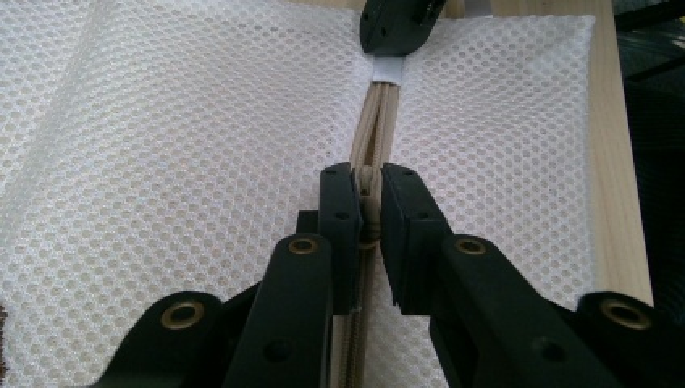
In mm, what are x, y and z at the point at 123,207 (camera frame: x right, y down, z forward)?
(-72, 4, 114)

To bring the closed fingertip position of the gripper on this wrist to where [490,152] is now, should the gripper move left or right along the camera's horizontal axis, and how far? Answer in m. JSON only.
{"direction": "right", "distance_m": 0.047}

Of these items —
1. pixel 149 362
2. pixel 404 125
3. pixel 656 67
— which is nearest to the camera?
pixel 149 362

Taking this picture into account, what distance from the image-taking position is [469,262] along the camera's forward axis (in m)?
0.064

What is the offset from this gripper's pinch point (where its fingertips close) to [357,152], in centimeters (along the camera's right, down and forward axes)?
(-0.4, -1.7, 1.6)

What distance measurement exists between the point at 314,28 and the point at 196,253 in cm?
10.3

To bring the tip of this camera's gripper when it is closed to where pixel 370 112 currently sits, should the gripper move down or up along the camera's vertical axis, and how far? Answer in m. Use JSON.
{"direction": "up", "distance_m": 0.033}

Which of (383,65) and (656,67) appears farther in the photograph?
(656,67)

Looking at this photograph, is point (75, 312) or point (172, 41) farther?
point (172, 41)

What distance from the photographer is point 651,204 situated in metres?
0.148

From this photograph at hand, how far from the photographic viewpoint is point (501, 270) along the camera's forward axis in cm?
6.2

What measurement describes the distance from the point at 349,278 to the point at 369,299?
0.036 meters

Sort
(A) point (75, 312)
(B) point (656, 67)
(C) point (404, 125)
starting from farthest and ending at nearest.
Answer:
(B) point (656, 67) → (C) point (404, 125) → (A) point (75, 312)

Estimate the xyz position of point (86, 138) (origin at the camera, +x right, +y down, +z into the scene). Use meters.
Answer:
(-0.089, -0.019, 0.121)

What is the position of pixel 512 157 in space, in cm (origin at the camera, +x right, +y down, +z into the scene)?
(6.5, -1.4, 13.4)

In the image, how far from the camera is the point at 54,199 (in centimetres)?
11.3

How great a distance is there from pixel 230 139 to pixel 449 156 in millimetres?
82

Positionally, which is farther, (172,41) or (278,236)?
(172,41)

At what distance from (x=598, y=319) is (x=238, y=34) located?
0.151 metres

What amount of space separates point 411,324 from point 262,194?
0.064 metres

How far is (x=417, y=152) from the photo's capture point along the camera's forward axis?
131mm

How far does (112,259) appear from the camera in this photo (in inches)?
4.27

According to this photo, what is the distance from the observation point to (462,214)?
124 mm

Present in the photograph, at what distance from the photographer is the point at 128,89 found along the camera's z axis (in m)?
0.129

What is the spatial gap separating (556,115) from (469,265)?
11.0 centimetres

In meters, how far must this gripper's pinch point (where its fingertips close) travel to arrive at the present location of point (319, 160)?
0.028

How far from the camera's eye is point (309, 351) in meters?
0.047
